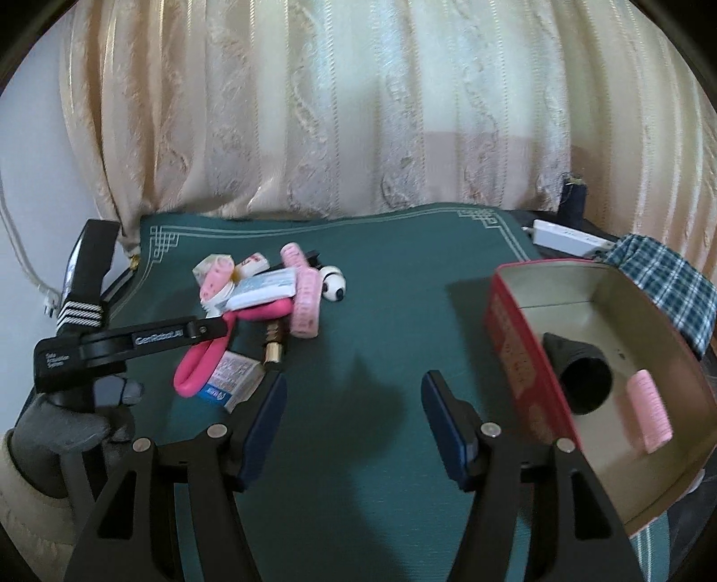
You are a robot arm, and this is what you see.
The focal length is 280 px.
Along the optical axis, the spot at pixel x=450, y=104 is offset behind the spot at pixel x=298, y=408 by 15.4cm.
The camera is separated from the spot at pixel x=538, y=329 by 23.0cm.
Measured from the camera, the spot at pixel x=492, y=313 is 22.8cm away.
